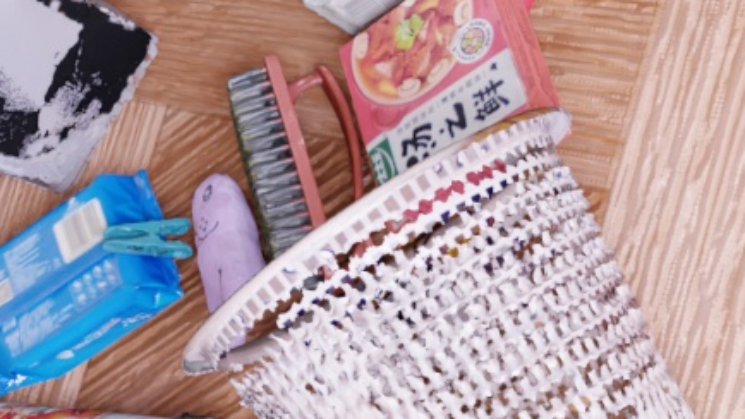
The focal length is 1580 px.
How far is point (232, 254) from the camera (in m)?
0.93
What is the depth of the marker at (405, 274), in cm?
89.6
